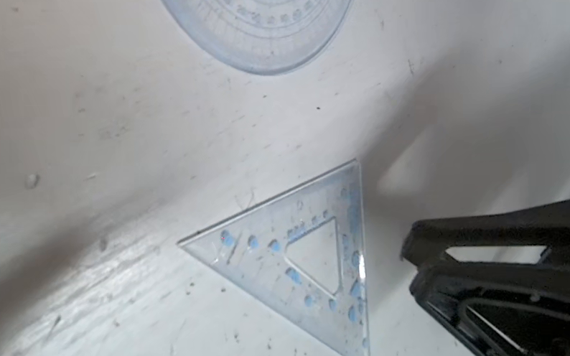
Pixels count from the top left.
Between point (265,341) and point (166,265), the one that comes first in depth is point (166,265).
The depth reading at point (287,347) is 18.2 cm.
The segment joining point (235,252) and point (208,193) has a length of 2.2 cm.
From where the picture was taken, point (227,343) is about 15.8 cm away.
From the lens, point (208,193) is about 14.4 cm away.
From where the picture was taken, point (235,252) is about 15.5 cm away.
